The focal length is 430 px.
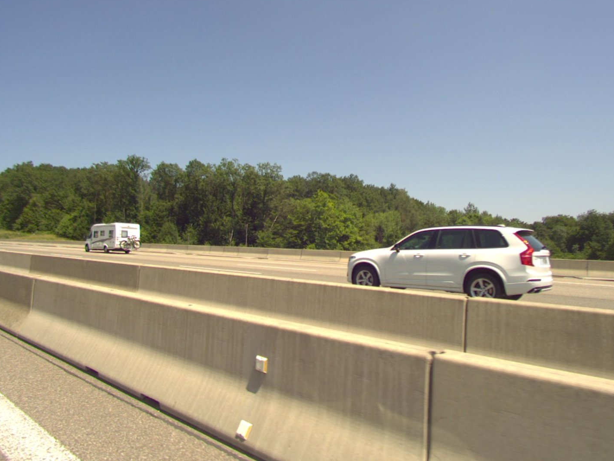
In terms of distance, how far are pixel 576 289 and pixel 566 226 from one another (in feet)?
3.99

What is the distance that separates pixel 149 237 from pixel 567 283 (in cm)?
3322

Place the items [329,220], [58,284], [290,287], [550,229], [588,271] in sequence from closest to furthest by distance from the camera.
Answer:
[588,271]
[550,229]
[58,284]
[290,287]
[329,220]

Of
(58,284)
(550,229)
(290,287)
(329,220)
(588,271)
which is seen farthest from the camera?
(329,220)

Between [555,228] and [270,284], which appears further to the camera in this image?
[270,284]

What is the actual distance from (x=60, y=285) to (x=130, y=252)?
90.8 ft

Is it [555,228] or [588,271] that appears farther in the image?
[555,228]

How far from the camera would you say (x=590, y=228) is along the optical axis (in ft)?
26.9

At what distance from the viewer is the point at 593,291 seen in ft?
25.9

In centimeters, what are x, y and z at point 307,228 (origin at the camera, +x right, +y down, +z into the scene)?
(-11, -38, 7921)

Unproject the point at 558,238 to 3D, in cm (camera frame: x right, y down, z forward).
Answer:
(484, 15, 836)

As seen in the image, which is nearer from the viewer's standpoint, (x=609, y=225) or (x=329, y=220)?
(x=609, y=225)

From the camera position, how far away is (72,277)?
31.9ft

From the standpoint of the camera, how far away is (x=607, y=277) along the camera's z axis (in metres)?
7.84

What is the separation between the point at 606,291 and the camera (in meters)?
7.79

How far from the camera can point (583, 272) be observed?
7997 mm

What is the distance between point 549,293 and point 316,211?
6685 centimetres

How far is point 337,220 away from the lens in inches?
3045

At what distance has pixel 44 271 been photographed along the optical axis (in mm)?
10902

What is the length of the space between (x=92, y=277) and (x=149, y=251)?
28.0m

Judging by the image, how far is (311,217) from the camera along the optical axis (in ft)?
254

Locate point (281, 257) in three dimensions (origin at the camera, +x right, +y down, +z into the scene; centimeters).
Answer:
(-192, 201, 3239)

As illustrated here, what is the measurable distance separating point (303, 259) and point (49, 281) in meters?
21.6
